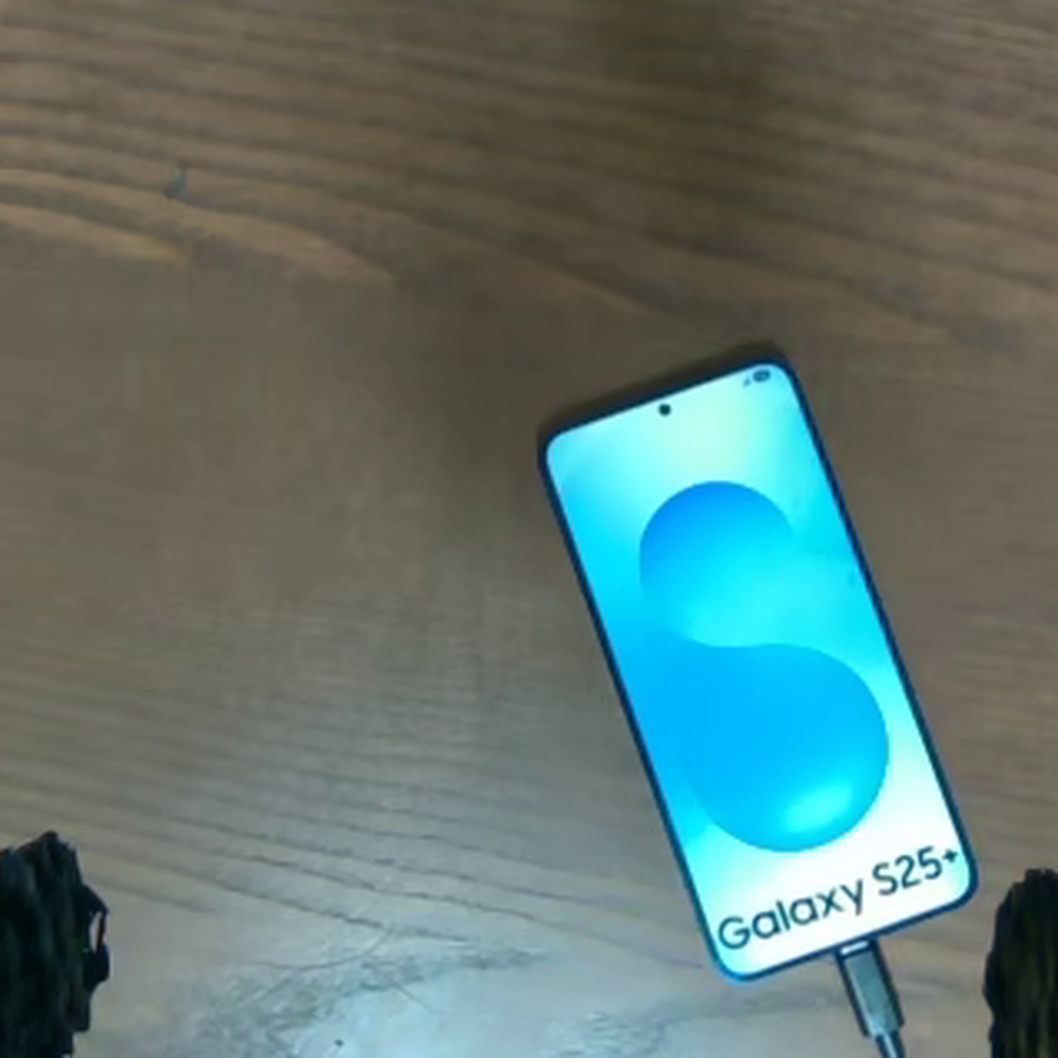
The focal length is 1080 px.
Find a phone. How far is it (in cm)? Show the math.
Pixel: (810, 817)
Edges: (657, 384), (854, 940)
Span in the image = √((854 − 657)² + (940 − 384)²) = 590 px
Actual span ≈ 16.0 cm
Distance = focal length × actual span / span in the image = 1080 × 16.0 / 590 = 29.3 cm
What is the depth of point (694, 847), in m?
0.29
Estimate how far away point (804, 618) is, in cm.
29.1
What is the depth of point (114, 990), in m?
0.29
